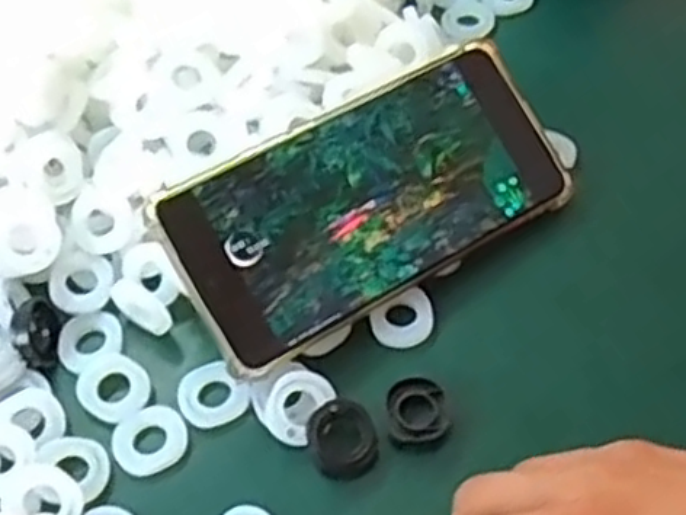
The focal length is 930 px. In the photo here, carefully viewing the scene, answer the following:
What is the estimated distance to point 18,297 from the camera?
1.209 ft

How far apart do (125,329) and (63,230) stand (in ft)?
0.16

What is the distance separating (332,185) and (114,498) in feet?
0.47

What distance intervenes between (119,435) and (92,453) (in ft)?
0.04

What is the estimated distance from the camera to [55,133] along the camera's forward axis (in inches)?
15.33

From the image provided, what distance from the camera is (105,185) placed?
0.39m

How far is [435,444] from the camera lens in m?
0.34

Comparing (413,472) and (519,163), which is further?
(519,163)

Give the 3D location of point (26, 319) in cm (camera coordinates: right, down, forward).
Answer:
(-12.4, 2.4, 36.7)

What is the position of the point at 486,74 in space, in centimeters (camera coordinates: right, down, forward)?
(6.2, -7.8, 39.8)

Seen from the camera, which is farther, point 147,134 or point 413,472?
point 147,134

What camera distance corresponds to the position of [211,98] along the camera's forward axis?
399mm

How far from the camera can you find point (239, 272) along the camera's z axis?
1.142 feet

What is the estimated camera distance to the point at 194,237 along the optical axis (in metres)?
0.35

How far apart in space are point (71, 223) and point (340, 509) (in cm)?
16.1

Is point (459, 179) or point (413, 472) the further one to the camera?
point (459, 179)

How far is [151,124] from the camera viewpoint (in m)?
0.40

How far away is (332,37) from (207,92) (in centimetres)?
6.1

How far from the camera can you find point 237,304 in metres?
0.34

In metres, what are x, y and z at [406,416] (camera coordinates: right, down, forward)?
(0.023, 0.059, 0.342)

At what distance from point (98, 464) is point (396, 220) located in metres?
0.15
